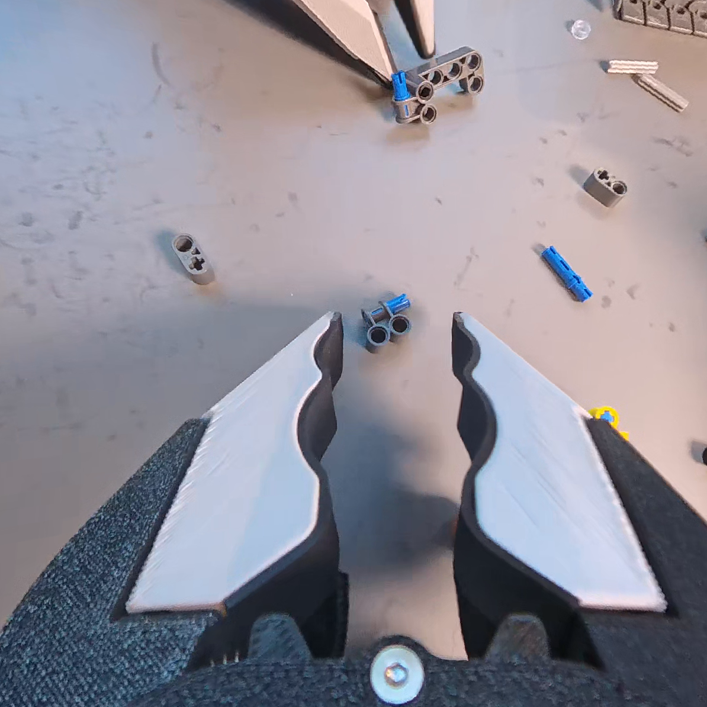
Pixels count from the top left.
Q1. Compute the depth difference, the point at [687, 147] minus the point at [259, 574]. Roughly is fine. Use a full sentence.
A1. The front-to-back separation from the point at [259, 574] back to the point at [687, 147] is 13cm.

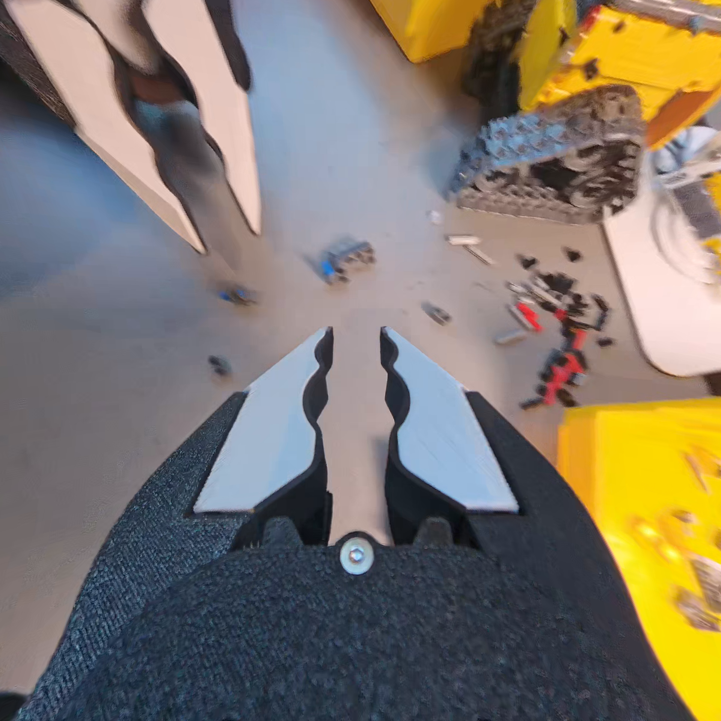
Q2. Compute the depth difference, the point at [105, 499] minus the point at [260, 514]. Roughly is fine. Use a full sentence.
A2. The front-to-back separation from the point at [260, 514] back to the point at [105, 499] is 11cm.

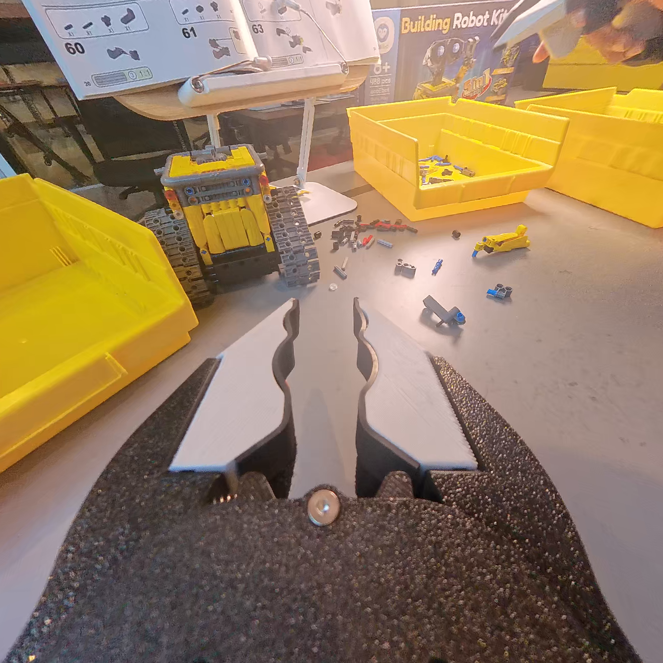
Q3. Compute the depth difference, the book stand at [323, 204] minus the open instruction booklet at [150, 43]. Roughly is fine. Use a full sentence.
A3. The front-to-back separation from the open instruction booklet at [150, 43] back to the book stand at [323, 204] is 21cm.

